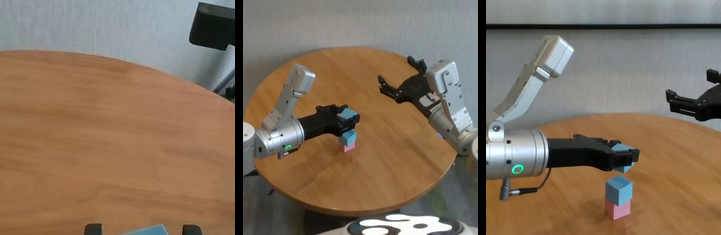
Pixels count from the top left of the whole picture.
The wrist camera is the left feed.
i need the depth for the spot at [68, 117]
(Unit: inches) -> 16.1
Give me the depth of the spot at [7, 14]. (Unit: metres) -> 0.588
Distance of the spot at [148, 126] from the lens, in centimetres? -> 41.1
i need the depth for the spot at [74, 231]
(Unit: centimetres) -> 29.4
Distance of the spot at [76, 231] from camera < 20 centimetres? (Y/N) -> N.
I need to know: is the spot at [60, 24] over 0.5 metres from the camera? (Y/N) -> Y.
